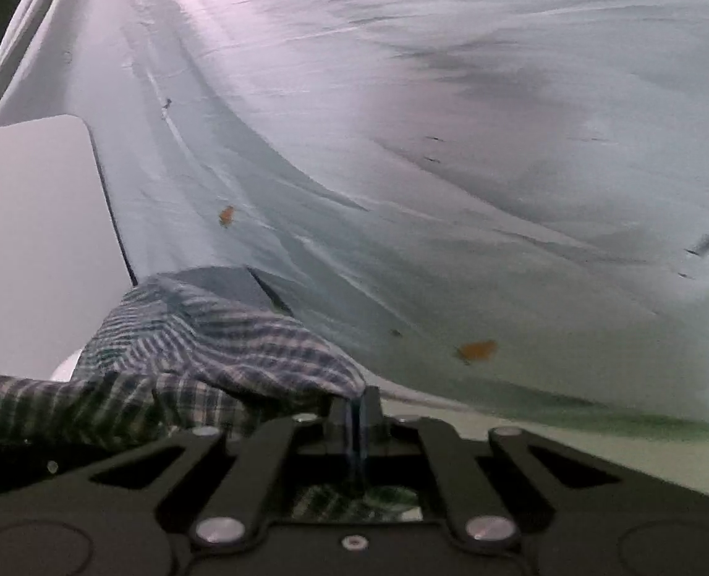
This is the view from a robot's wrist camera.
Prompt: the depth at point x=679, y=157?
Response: roughly 30.9 cm

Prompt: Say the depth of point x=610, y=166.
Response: roughly 34.7 cm

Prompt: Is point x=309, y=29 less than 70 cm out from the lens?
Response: yes

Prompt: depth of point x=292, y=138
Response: roughly 52.0 cm

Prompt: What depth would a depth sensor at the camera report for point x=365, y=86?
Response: roughly 45.7 cm

